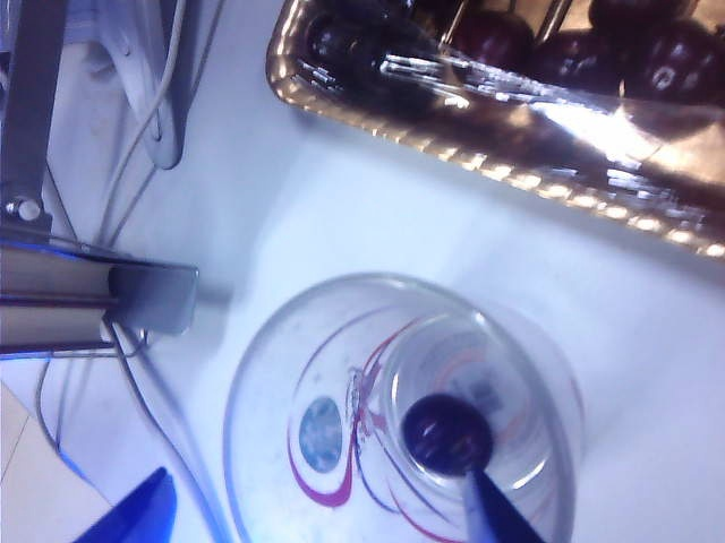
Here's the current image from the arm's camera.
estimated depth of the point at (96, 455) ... 27 centimeters
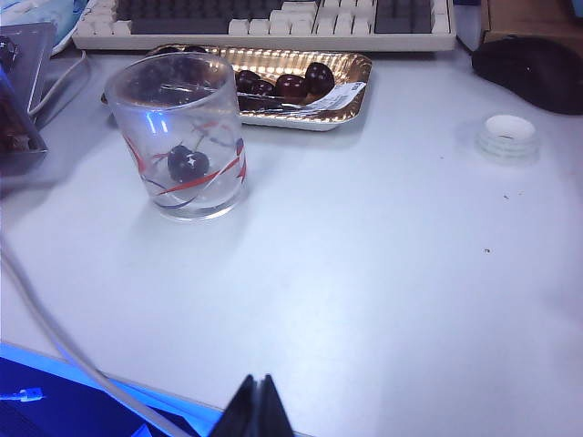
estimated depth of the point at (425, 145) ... 35 centimeters
